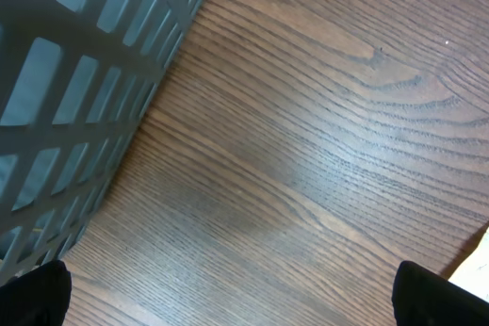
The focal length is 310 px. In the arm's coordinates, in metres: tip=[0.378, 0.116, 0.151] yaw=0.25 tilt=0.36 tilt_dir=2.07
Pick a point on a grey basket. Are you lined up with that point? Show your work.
Grey basket: at (66, 50)
Going straight down, the gripper lands at: (243, 191)
Gap right in the picture ≈ -0.048 m
Gap up in the picture ≈ 0.070 m
Picture right, in the arm's axes = (cos(yaw), sin(yaw)) = (cos(0.25), sin(0.25)) = (0.969, 0.247)
Picture up, in the arm's axes = (-sin(yaw), cos(yaw)) = (-0.247, 0.969)
Move = gap right × picture right + gap up × picture up = -0.048 × (0.969, 0.247) + 0.070 × (-0.247, 0.969) = (-0.064, 0.056) m
Goal = tip + move = (0.378, 0.116) + (-0.064, 0.056) = (0.314, 0.172) m
Length of the move = √((-0.064)² + 0.056²) = 0.085 m
Lined up (within 0.02 m)? 0.085 ≥ 0.02, so no
